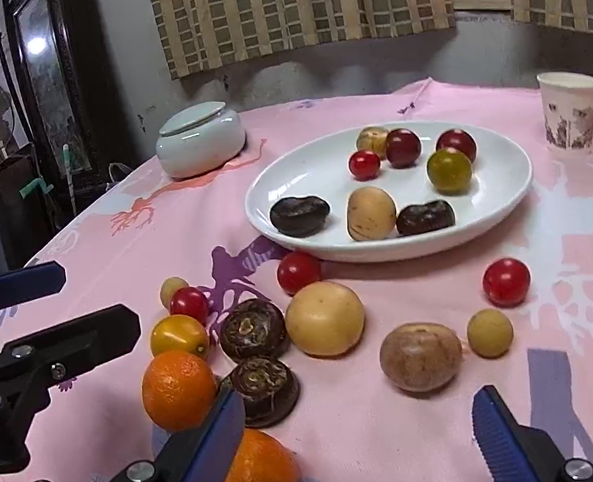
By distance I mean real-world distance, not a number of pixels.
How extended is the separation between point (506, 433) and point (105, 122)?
1638 millimetres

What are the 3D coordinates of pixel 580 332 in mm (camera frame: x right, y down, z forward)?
(157, 47, 169)

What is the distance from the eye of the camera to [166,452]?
3.20 inches

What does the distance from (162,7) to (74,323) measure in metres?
1.335

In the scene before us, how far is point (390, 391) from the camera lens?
0.608 ft

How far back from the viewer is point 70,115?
135.4 cm

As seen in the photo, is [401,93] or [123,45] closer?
[401,93]

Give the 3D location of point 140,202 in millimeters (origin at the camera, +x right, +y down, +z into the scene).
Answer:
(-227, -60, 533)

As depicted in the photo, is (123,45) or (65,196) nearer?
(123,45)

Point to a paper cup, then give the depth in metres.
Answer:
(569, 119), 0.308 metres

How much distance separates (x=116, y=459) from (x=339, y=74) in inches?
43.77

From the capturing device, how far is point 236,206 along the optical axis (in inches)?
16.51

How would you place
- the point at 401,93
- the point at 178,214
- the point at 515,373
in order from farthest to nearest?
the point at 401,93
the point at 178,214
the point at 515,373

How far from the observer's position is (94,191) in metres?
1.487

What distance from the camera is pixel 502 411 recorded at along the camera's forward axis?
0.279 feet

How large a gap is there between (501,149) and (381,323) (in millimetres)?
226

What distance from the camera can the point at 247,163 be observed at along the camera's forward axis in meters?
0.526

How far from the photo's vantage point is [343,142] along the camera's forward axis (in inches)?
17.14

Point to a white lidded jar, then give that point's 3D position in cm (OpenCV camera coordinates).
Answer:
(200, 140), at (-13.7, -14.3, 52.8)

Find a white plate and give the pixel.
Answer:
(511,178)
